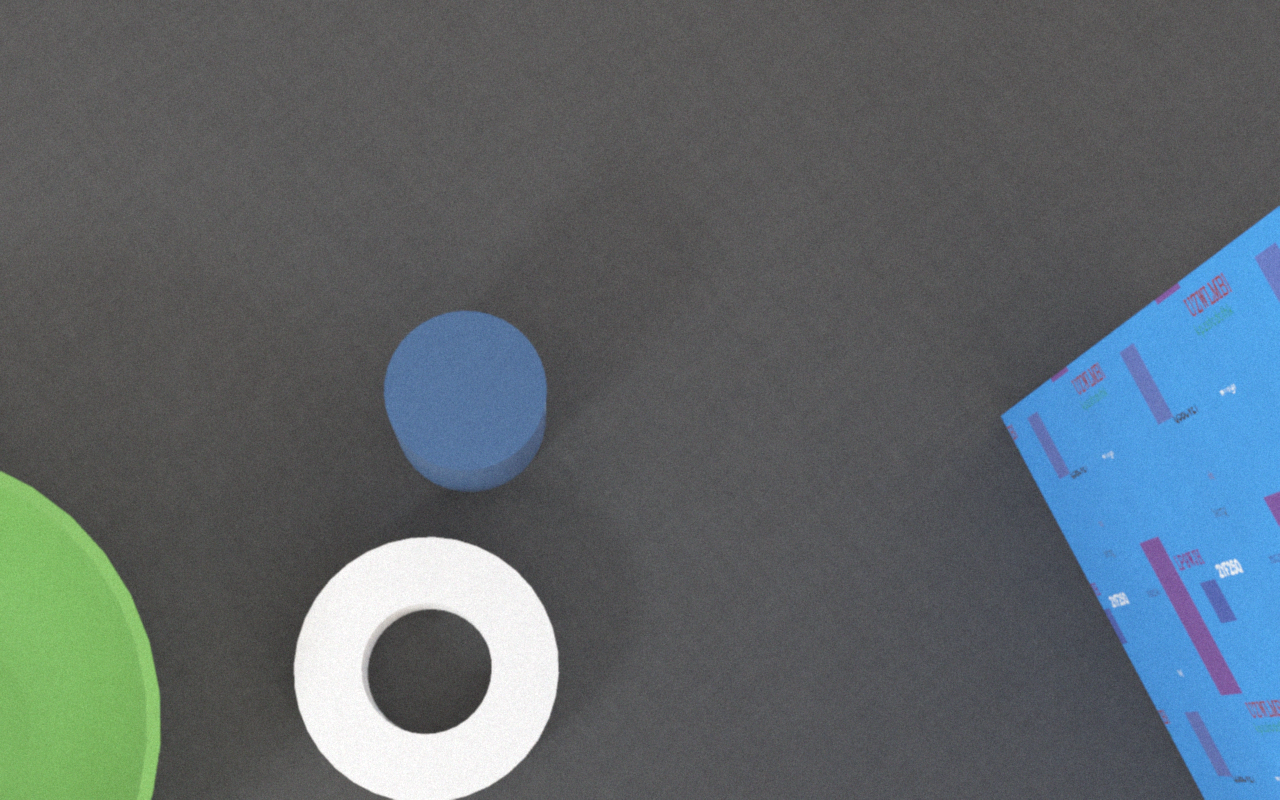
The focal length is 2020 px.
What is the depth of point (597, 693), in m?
0.514
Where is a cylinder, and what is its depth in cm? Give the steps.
Location: (467, 400)
Endpoints: (385, 401), (545, 401)
Apparent span = 545 - 385 = 160 px
Real span ~ 3.8 cm
Depth = focal length * real span / apparent span = 2020 * 3.8 / 160 = 48.0 cm
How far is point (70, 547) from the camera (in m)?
0.478
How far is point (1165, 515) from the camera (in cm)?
44.9
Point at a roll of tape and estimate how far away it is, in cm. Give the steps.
Location: (353, 637)
Endpoints: (295, 668), (557, 668)
Apparent span = 557 - 295 = 262 px
Real span ~ 6.4 cm
Depth = focal length * real span / apparent span = 2020 * 6.4 / 262 = 49.3 cm
